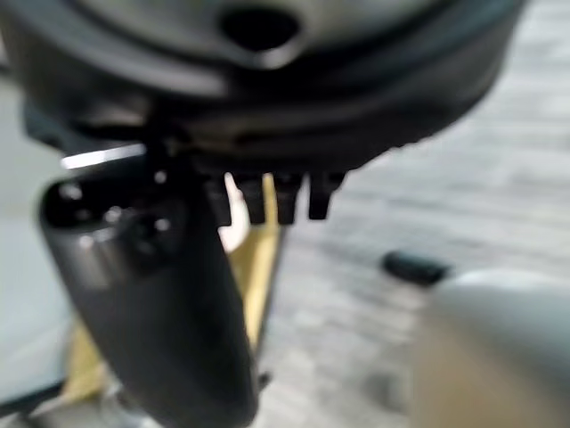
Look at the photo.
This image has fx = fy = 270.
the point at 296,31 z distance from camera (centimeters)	4.0
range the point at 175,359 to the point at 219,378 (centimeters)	1.8
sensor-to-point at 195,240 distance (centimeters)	6.0
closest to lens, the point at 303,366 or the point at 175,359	point at 175,359
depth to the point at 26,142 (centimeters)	41.4
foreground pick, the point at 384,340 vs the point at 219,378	point at 219,378
